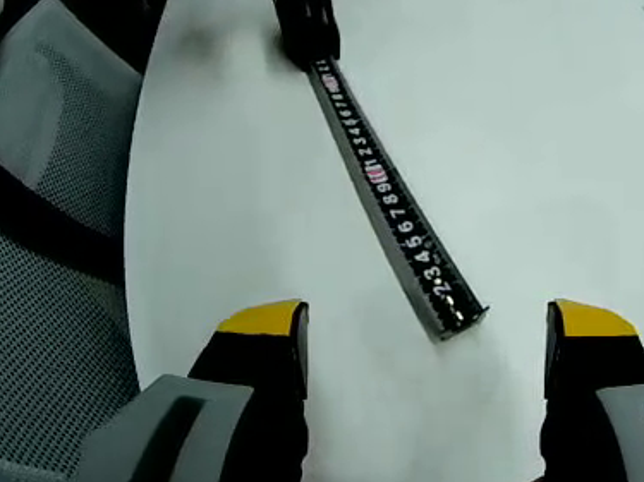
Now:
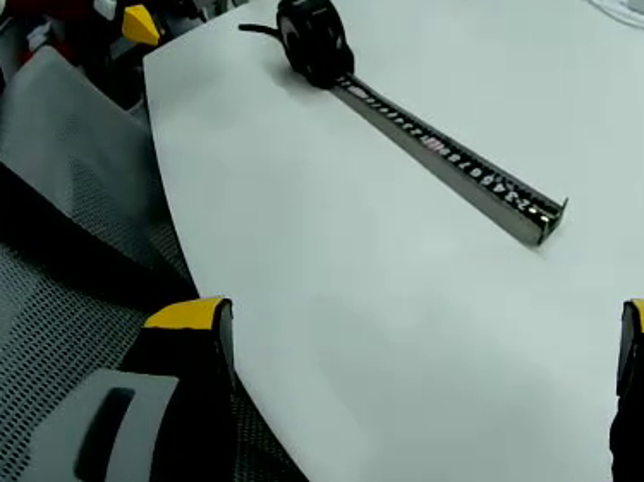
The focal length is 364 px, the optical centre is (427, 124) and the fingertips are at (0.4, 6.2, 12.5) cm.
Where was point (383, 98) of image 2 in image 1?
[353, 97]
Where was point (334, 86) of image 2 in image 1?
[311, 69]
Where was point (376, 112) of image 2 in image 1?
[336, 114]
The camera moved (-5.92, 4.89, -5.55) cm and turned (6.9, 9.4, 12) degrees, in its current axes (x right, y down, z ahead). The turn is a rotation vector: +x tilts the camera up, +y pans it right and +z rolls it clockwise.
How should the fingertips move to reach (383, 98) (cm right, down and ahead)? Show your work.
Match in image 1: (353, 97)
Lens distortion: small
Without the rotation = (353, 97) rotated by (-6.9, -9.4, -12) degrees = (289, 164)
Parallax in x = 289 − 383 = -94 px
Pixels from centre = 289 − 427 = -138 px
Depth = (focal length × move right − pixels from centre × move ahead) / parallax = (364 × (-5.92) − (-138) × (-5.55)) / (-94) = (-2154.88 − 765.9) / (-94) = -2920.78 / (-94) = 31.1 cm
Right of the camera = (x − centre x) × depth / focal length = (383 − 427) × 31.1 / 364 = -3.8 cm
Down from the camera = (y − centre y) × depth / focal length = (98 − 124) × 31.1 / 364 = -2.2 cm
From the fingertips = (right, down, depth) − fingertips = (-3.8, -2.2, 31.1) − (0.4, 6.2, 12.5) = (-4.2, -8.4, 18.6) cm
Between the fingers? no
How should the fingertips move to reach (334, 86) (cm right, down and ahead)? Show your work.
Match in image 1: (311, 69)
Lens distortion: small
Without the rotation = (311, 69) rotated by (-6.9, -9.4, -12) degrees = (237, 144)
Parallax in x = 237 − 334 = -97 px
Pixels from centre = 237 − 427 = -190 px
Depth = (focal length × move right − pixels from centre × move ahead) / parallax = (364 × (-5.92) − (-190) × (-5.55)) / (-97) = (-2154.88 − 1054.5) / (-97) = -3209.38 / (-97) = 33.1 cm
Right of the camera ≈ -8.7 cm
Down from the camera ≈ -3.5 cm
From the fingertips = (right, down, depth) − fingertips = (-8.7, -3.5, 33.1) − (0.4, 6.2, 12.5) = (-9.1, -9.7, 20.6) cm
Between the fingers? no
